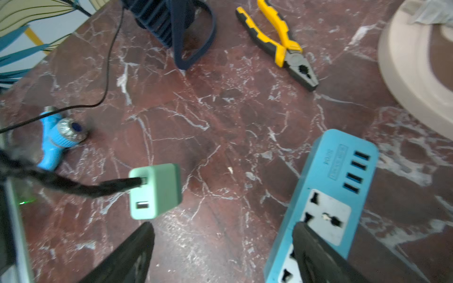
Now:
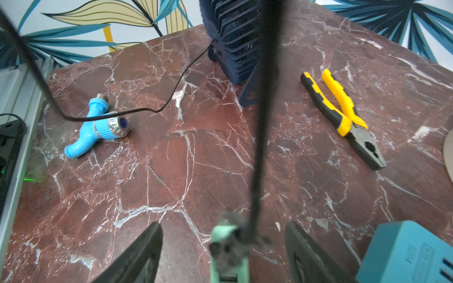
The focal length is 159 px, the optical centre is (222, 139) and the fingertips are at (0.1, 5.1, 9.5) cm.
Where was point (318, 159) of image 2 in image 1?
[260, 98]
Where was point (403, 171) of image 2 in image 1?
[338, 83]
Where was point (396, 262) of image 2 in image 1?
[316, 167]
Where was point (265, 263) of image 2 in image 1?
[223, 202]
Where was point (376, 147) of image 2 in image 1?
[309, 68]
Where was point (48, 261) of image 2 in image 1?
[62, 254]
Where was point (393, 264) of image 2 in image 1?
[314, 169]
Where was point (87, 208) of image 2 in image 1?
[76, 208]
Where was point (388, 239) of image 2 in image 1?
[314, 150]
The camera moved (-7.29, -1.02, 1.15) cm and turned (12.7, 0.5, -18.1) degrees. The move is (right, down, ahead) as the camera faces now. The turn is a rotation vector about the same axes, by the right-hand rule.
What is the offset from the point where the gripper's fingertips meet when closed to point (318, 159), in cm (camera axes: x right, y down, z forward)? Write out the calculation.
Match in image 1: (260, 98)
Lens distortion: small
With the camera's turn undone = (260, 98) rotated by (-12.7, -0.5, 18.1) degrees = (263, 147)
Shift in x = 263 - 318 = -55 px
Pixels from centre = 263 - 222 = 41 px
Depth = (focal length * move right - pixels from centre * move ahead) / shift = (159 * (-7.29) - 41 * 1.15) / (-55) = (-1159.11 - 47.15) / (-55) = -1206.26 / (-55) = 21.9 cm
Right of the camera: about 13.2 cm
Down from the camera: about 2.6 cm
Offset = (right, down, depth) - fingertips = (13.2, 2.6, 21.9) - (0.1, 5.1, 9.5) = (13.1, -2.5, 12.4) cm
Is that point where the fingertips would close? no
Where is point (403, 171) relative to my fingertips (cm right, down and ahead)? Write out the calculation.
Match in image 1: (338, 83)
Lens distortion: small
With the camera's turn undone = (338, 83) rotated by (-12.7, -0.5, 18.1) degrees = (339, 157)
Shift in x = 339 - 403 = -64 px
Pixels from centre = 339 - 222 = 117 px
Depth = (focal length * move right - pixels from centre * move ahead) / shift = (159 * (-7.29) - 117 * 1.15) / (-64) = (-1159.11 - 134.55) / (-64) = -1293.66 / (-64) = 20.2 cm
Right of the camera: about 23.0 cm
Down from the camera: about 3.9 cm
Offset = (right, down, depth) - fingertips = (23.0, 3.9, 20.2) - (0.1, 5.1, 9.5) = (22.9, -1.2, 10.7) cm
Is that point where the fingertips would close? no
